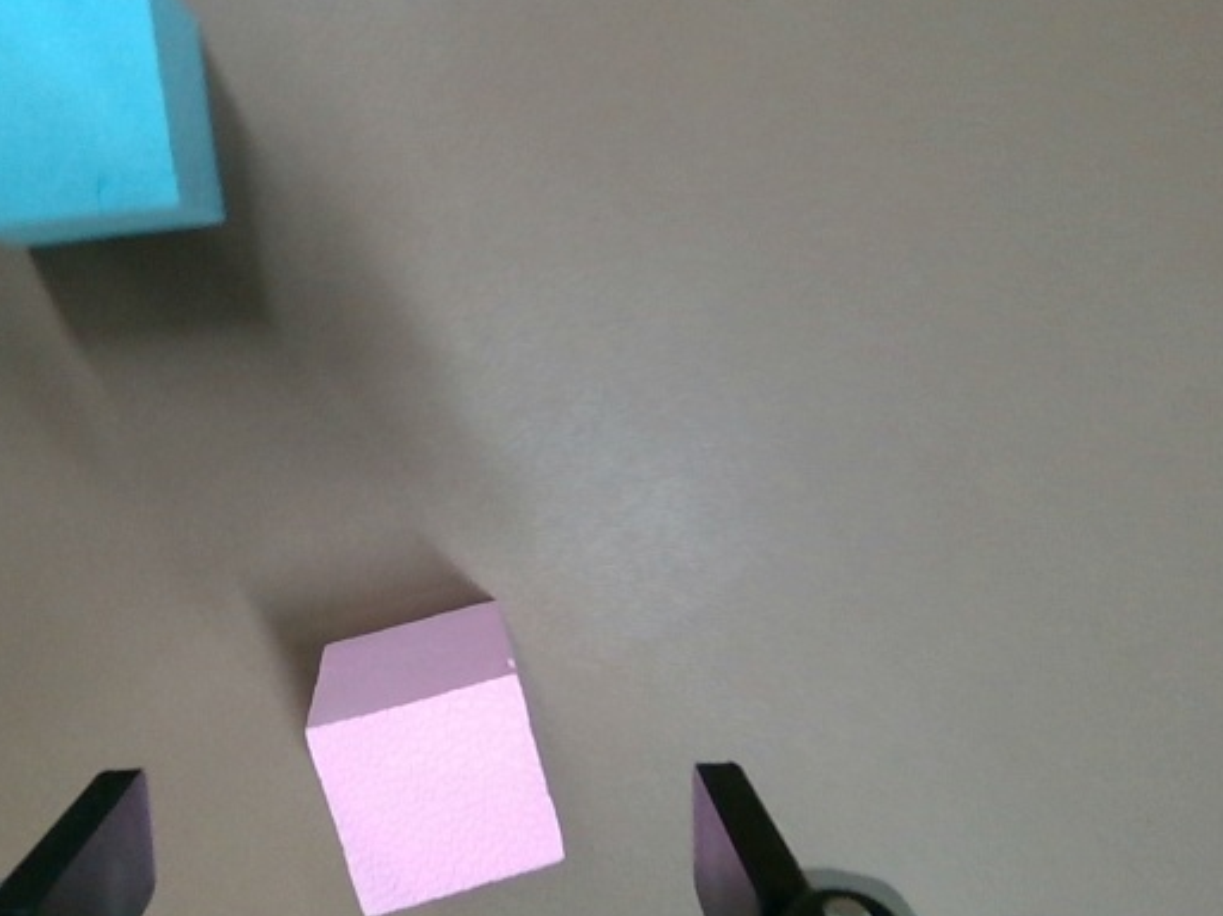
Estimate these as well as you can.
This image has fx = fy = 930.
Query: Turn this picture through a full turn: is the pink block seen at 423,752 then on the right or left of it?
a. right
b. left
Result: b
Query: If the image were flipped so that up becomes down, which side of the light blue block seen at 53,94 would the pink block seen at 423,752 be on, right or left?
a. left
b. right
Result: b
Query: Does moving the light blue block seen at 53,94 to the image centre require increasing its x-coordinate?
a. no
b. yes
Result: b
